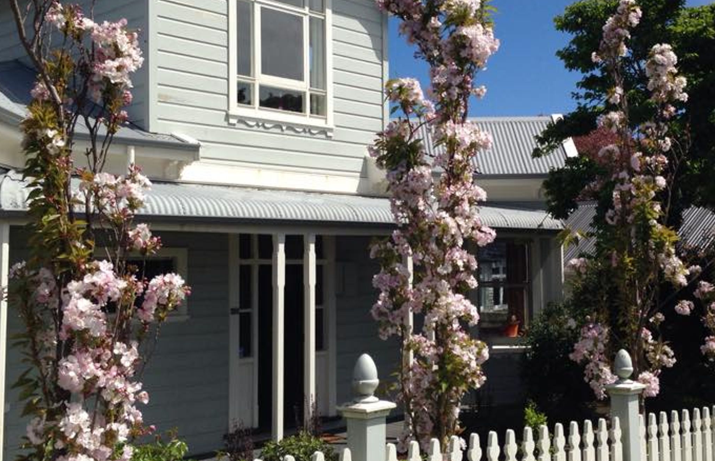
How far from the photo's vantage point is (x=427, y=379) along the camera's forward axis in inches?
209

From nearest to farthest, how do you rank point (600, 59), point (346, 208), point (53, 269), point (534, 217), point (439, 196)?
1. point (53, 269)
2. point (439, 196)
3. point (600, 59)
4. point (346, 208)
5. point (534, 217)

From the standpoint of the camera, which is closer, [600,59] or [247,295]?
[600,59]

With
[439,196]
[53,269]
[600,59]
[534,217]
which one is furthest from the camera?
[534,217]

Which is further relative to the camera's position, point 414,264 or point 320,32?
point 320,32

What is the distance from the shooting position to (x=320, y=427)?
35.0ft

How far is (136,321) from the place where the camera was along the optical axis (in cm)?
1013

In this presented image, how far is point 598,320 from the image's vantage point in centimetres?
769

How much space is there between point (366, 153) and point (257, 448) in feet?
14.8

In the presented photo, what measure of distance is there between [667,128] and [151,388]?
6.63m

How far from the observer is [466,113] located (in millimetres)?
5505

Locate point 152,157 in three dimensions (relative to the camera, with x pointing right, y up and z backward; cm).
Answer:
(-234, 83, -1004)

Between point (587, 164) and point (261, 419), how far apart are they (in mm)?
6442

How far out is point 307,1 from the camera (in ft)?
39.4

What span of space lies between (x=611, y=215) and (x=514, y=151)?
39.9 ft

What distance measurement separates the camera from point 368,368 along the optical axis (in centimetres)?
391

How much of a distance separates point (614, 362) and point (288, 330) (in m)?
7.33

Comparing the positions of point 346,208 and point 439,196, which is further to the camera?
point 346,208

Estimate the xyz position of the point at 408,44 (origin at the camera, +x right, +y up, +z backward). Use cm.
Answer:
(34, 124, -574)

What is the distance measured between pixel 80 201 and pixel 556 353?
33.5 feet

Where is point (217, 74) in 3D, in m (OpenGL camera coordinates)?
(-1.78, 1.99, -11.10)

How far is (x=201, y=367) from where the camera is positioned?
11.1 metres

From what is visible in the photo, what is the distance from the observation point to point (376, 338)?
1361 centimetres
